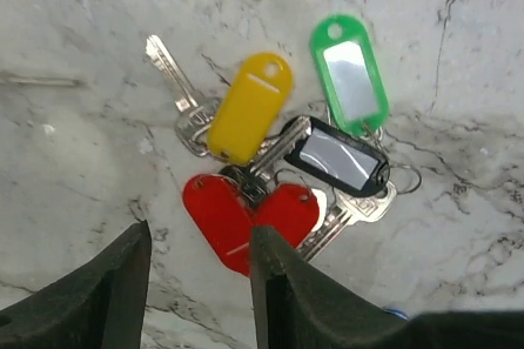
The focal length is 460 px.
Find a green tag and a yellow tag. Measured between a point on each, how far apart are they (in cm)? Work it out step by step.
Green tag: pixel (340, 44), depth ≈ 18.0 cm
Yellow tag: pixel (263, 82), depth ≈ 18.4 cm
Gap in the image plane ≈ 3.3 cm
Depth gap = 18.4 - 18.0 = 0.4 cm
Distance = √(gap in the image plane² + depth gap²) = √(3.3² + 0.4²) = 3.3 cm
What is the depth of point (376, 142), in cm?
18.8
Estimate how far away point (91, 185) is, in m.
0.205
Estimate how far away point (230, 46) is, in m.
0.186
